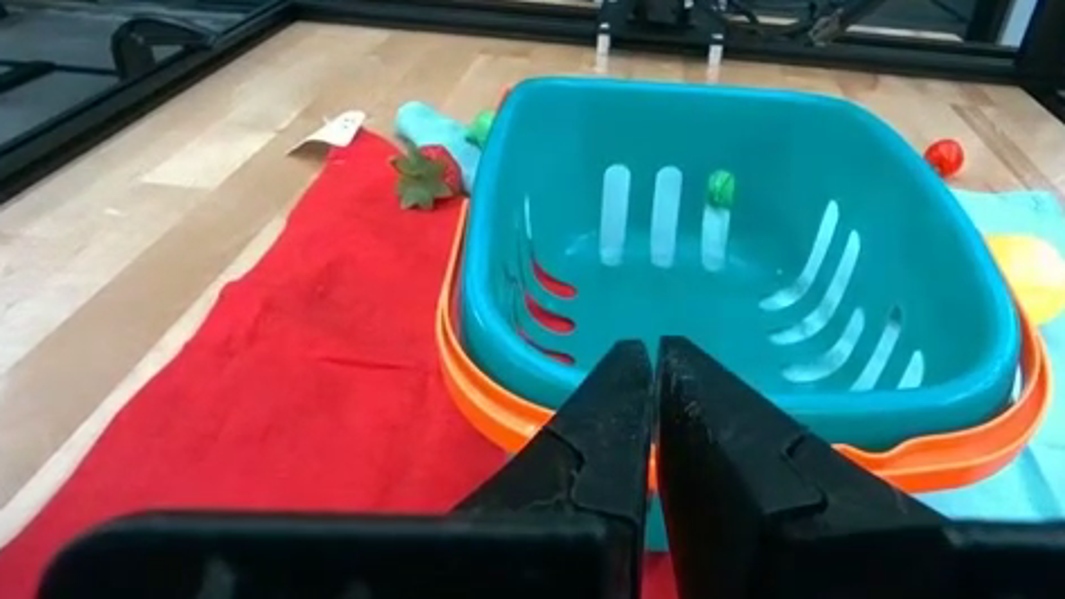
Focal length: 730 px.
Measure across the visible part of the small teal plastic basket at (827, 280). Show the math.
Physical span: about 15.6 cm
Edges: (469, 222), (1007, 294)
Span in pixels = sqrt((1007 - 469)^2 + (294 - 222)^2) = 543 px
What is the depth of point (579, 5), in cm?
77.5
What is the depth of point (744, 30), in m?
0.703
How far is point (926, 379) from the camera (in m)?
0.232
